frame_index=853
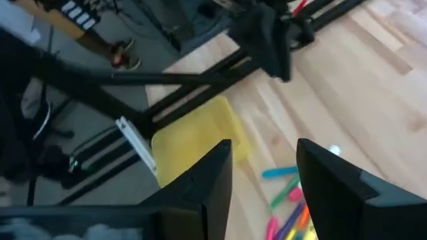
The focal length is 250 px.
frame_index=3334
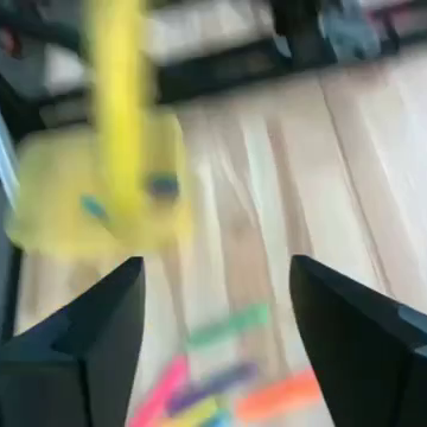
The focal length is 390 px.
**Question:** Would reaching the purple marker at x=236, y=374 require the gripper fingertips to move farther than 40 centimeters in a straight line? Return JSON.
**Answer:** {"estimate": false}

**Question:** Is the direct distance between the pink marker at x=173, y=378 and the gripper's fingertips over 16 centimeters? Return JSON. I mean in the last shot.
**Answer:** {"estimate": true}

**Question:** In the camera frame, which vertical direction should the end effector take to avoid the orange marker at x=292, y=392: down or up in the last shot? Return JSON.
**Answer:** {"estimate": "up"}

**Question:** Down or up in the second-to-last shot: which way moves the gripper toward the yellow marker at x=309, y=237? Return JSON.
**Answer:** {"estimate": "down"}

